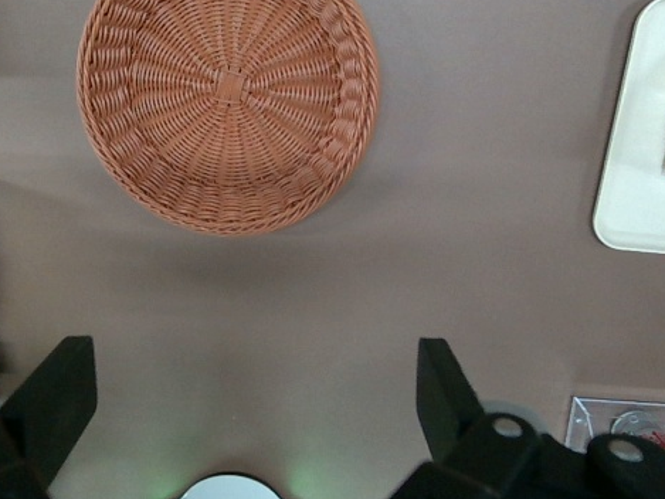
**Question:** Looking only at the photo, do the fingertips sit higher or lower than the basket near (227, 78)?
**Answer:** lower

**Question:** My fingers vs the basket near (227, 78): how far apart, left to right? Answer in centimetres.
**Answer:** left by 6.2 cm

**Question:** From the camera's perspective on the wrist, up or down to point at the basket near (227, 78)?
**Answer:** up

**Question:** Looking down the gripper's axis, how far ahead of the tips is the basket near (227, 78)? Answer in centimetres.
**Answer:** about 42.4 cm

